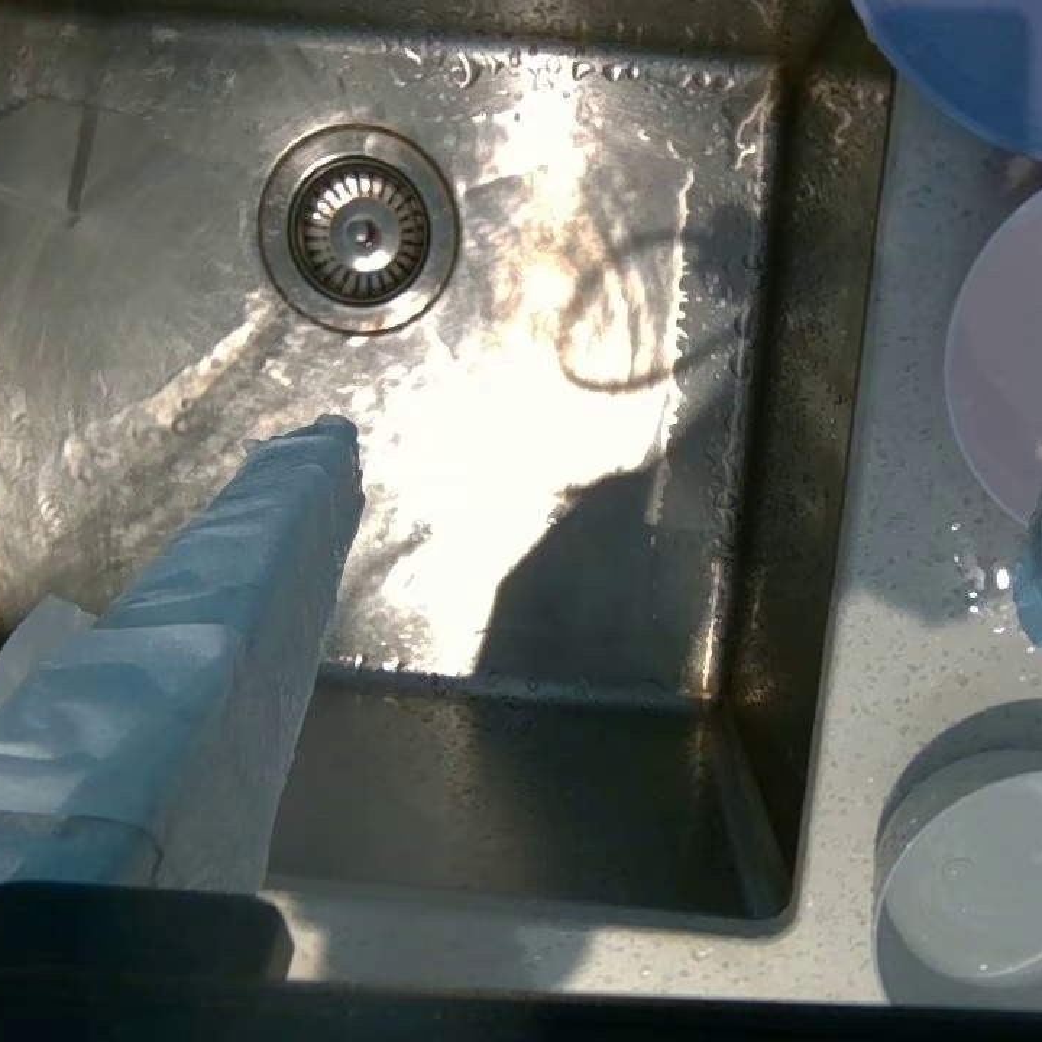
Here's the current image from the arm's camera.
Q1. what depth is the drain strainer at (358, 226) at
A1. 54.6 centimetres

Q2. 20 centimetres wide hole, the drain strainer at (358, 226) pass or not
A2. yes

